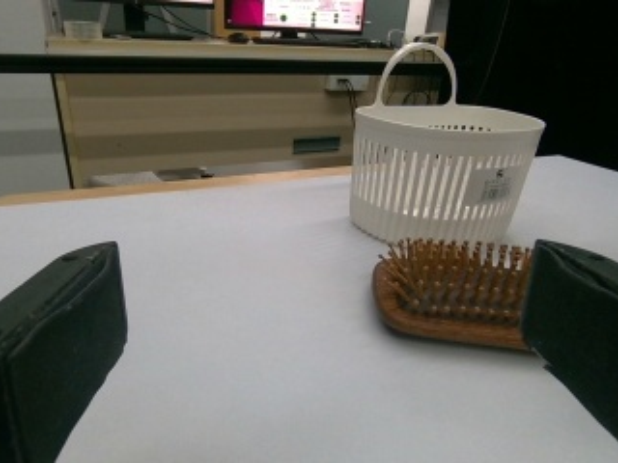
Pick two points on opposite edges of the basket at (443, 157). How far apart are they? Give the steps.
Physical span ≈ 14.0 cm
Opposite edges: (356, 124), (521, 183)
Span in pixels = √((521 - 356)² + (183 - 124)²) = 175 px
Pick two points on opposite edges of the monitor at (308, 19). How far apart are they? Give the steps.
Physical span ≈ 59.9 cm
Opposite edges: (224, 19), (362, 19)
Span in pixels = 362 - 224 = 138 px
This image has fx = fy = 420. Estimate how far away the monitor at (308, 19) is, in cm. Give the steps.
Distance from the camera = focal length × physical span / span in pixels = 420 × 59.9 / 138 = 182.3 cm
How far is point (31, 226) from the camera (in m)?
0.36
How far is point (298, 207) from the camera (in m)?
0.42
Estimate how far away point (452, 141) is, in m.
0.30
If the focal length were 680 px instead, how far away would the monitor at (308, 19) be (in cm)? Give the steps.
Distance from the camera = focal length × physical span / span in pixels = 680 × 59.9 / 138 = 295.2 cm
